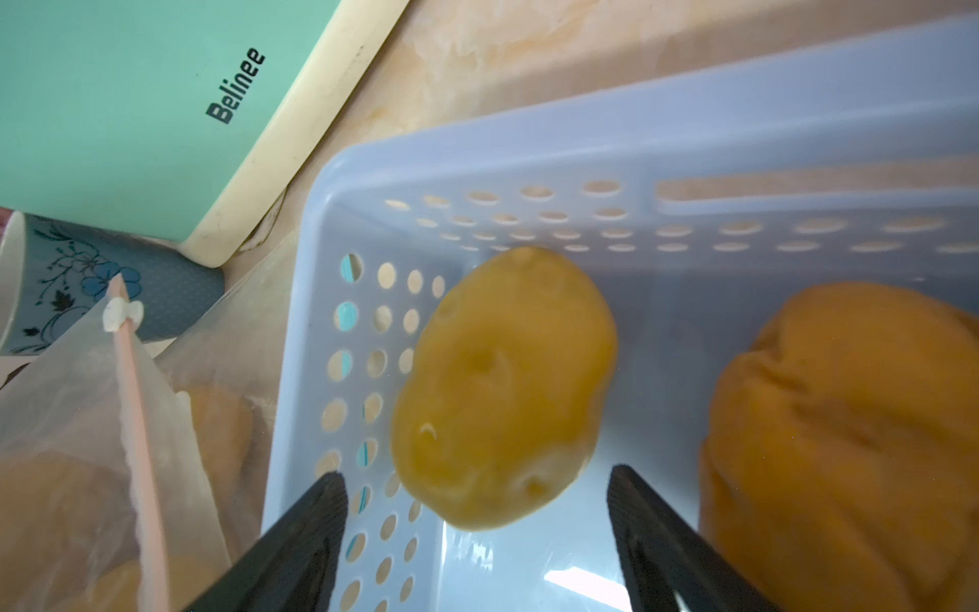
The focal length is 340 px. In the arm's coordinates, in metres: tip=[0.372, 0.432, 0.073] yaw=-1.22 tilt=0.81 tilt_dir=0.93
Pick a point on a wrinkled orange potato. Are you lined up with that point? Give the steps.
Wrinkled orange potato: pixel (497, 411)
Where the gripper would land if lowered straight down: (479, 489)
Error right in the picture ≈ 0.007 m
Error up in the picture ≈ 0.021 m
Picture right, in the arm's axes = (cos(yaw), sin(yaw)) = (cos(-1.22), sin(-1.22)) = (0.344, -0.939)
Picture up, in the arm's axes = (-sin(yaw), cos(yaw)) = (0.939, 0.344)
Move = error right × picture right + error up × picture up = 0.007 × (0.344, -0.939) + 0.021 × (0.939, 0.344) = (0.022, 0.001) m
Target = tip + move = (0.372, 0.432) + (0.022, 0.001) = (0.394, 0.433) m
Length of the move = √(0.022² + 0.001²) = 0.022 m
Lined up (within 0.02 m)? 0.022 ≥ 0.02, so no
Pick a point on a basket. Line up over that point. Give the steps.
Basket: pixel (548, 175)
Where the gripper would land if lowered straight down: (479, 489)
Error right in the picture ≈ 0.029 m
Error up in the picture ≈ 0.070 m
Picture right, in the arm's axes = (cos(yaw), sin(yaw)) = (cos(-1.22), sin(-1.22)) = (0.344, -0.939)
Picture up, in the arm's axes = (-sin(yaw), cos(yaw)) = (0.939, 0.344)
Move = error right × picture right + error up × picture up = 0.029 × (0.344, -0.939) + 0.070 × (0.939, 0.344) = (0.076, -0.003) m
Target = tip + move = (0.372, 0.432) + (0.076, -0.003) = (0.448, 0.429) m
Length of the move = √(0.076² + (-0.003)²) = 0.076 m
Lined up before the move (within 0.02 m)? 0.076 ≥ 0.02, so no
